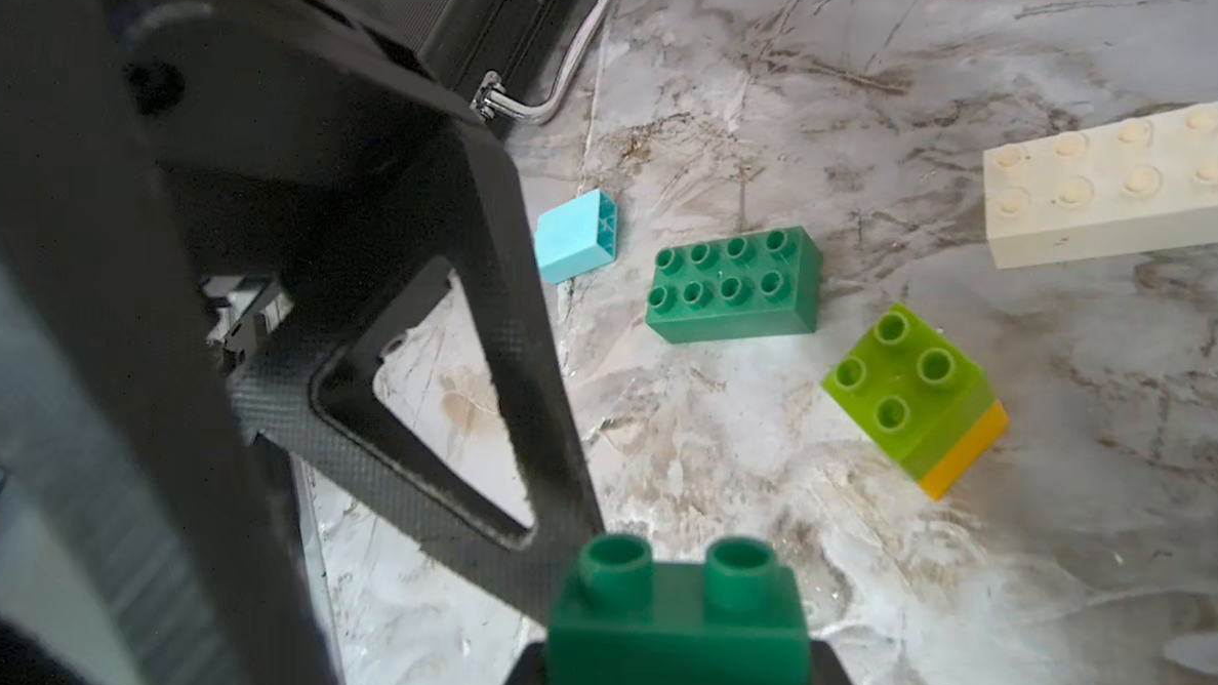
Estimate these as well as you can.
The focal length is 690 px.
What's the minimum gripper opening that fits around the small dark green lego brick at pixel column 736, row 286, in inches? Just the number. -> 1.4
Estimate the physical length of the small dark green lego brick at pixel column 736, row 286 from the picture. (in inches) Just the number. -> 2.5
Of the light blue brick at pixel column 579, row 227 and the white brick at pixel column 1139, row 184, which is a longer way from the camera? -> light blue brick
